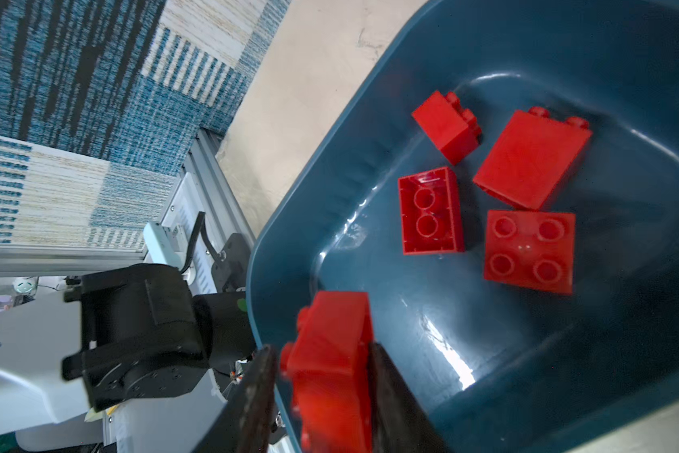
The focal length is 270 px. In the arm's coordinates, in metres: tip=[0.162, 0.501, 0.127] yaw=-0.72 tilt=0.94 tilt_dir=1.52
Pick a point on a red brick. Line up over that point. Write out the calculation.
Red brick: pixel (333, 366)
Spot straight below the gripper: (433, 324)
Error right in the image ≈ 0.016 m, ignoring height (the point only appears left of the landing spot because of the viewpoint)
Error up in the image ≈ 0.005 m, ignoring height (the point only appears below the landing spot because of the viewpoint)
Image right, in the arm's axes = (cos(yaw), sin(yaw)) = (cos(-0.72), sin(-0.72)) = (0.752, -0.659)
Image up, in the arm's axes = (-sin(yaw), cos(yaw)) = (0.659, 0.752)
Move = error right × image right + error up × image up = 0.016 × (0.752, -0.659) + 0.005 × (0.659, 0.752) = (0.015, -0.007) m
Target = tip + move = (0.162, 0.501) + (0.015, -0.007) = (0.177, 0.494) m
Distance to move = √(0.015² + (-0.007)²) = 0.017 m
Lined up already (within 0.02 m)? 0.017 < 0.02, so yes
